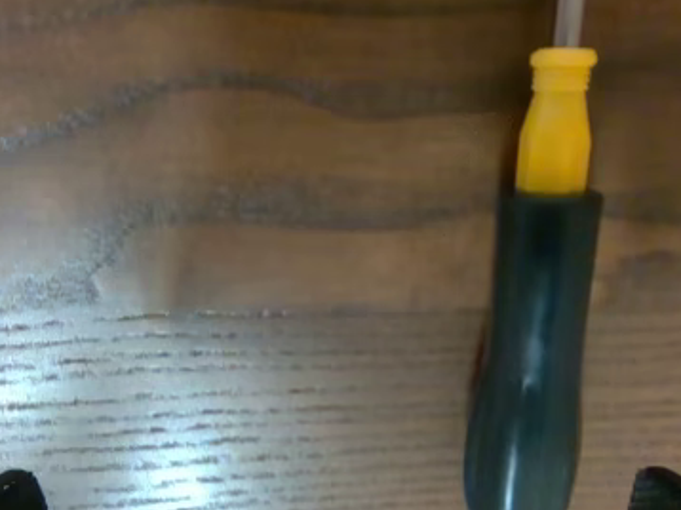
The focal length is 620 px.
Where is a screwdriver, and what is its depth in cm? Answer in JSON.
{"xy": [524, 432], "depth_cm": 11.8}
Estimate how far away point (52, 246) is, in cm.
11.9
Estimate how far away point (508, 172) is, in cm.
11.8
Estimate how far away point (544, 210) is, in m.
0.106
